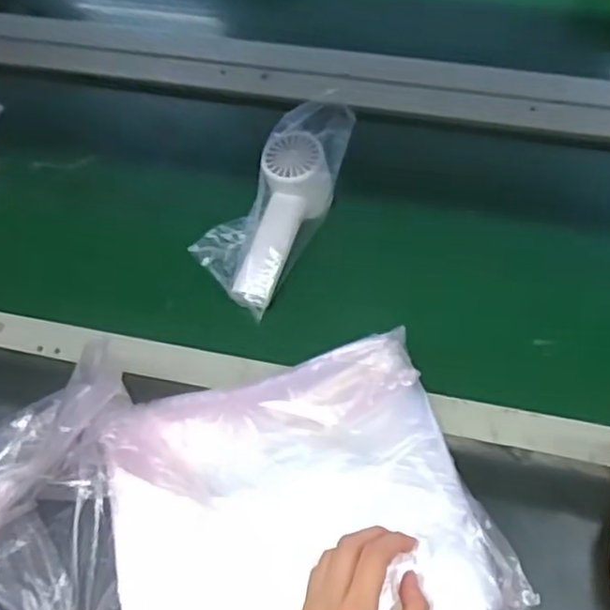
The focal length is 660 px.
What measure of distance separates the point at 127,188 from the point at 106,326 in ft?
0.54

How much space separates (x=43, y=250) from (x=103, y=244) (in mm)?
66

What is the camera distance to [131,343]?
21.07 inches

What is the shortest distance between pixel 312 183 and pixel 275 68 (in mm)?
215

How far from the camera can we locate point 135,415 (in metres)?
0.51

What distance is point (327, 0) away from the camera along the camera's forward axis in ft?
3.72

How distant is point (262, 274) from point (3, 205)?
0.33 meters

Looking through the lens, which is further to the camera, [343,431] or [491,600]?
[343,431]

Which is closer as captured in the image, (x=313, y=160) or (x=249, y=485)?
(x=249, y=485)

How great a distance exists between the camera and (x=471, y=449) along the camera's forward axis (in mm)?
489

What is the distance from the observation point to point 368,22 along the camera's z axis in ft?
3.72

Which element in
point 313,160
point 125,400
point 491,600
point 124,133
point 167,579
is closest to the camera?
point 491,600

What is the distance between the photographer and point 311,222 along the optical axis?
632 mm

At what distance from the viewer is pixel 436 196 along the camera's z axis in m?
0.72

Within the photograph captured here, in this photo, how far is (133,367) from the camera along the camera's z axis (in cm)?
52.9

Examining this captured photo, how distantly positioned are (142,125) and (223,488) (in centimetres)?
48.2

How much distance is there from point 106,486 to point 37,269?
1.157 ft

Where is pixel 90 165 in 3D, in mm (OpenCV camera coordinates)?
(-227, -145, 795)

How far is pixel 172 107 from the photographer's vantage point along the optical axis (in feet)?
2.66

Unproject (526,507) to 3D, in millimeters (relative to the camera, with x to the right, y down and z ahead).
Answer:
(166, 152, 464)

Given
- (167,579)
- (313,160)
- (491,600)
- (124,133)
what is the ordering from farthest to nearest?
(124,133) → (313,160) → (167,579) → (491,600)

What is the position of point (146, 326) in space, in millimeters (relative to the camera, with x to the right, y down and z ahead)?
(-192, 33, 871)
